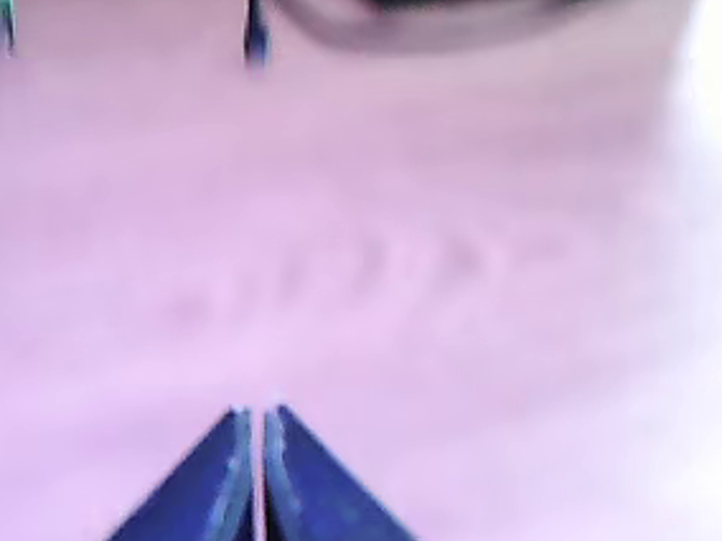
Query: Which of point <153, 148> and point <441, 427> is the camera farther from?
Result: point <153, 148>
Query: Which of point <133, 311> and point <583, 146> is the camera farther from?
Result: point <583, 146>
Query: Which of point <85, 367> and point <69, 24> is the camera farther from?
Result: point <69, 24>
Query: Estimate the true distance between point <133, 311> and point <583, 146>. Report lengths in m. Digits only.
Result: 0.183
